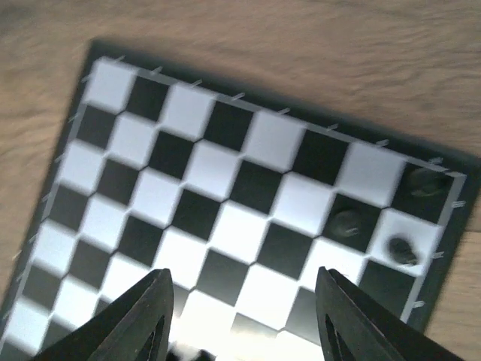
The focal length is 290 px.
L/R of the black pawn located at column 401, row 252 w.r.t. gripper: right
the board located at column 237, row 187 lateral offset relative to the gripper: 0.4 cm left
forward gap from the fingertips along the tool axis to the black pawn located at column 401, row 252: 6.6 cm
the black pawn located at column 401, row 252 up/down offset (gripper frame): 3.9 cm down
